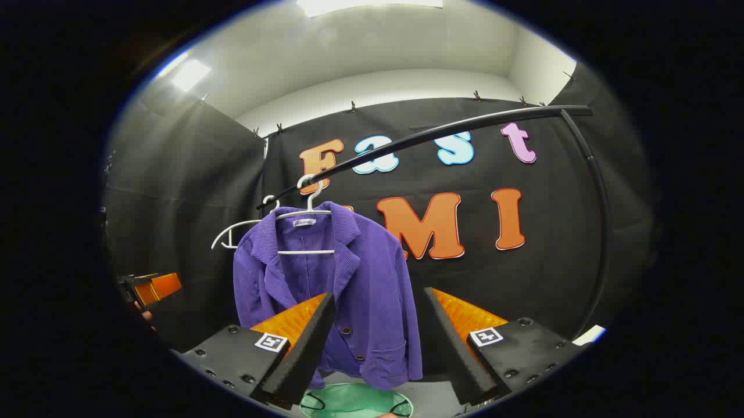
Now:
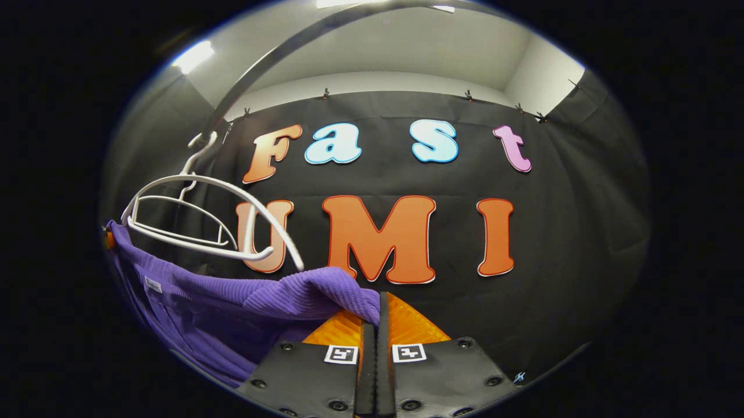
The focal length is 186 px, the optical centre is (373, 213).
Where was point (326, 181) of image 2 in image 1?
[375, 187]
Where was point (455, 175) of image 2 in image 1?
[474, 173]
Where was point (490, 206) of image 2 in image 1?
[502, 195]
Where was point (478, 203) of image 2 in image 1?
[492, 193]
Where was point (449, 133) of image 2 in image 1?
[465, 138]
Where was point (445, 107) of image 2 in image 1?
[459, 112]
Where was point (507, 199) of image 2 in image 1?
[516, 188]
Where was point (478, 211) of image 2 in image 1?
[493, 200]
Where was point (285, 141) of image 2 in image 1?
[330, 155]
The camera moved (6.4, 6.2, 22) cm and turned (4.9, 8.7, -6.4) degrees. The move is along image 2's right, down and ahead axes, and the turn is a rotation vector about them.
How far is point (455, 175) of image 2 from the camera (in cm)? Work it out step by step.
Match in image 1: (474, 173)
Lens distortion: too large to triangulate
Depth by eye ≈ 61.4 cm
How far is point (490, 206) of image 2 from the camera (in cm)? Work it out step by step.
Match in image 1: (502, 195)
Lens distortion: too large to triangulate
Depth by eye ≈ 57.1 cm
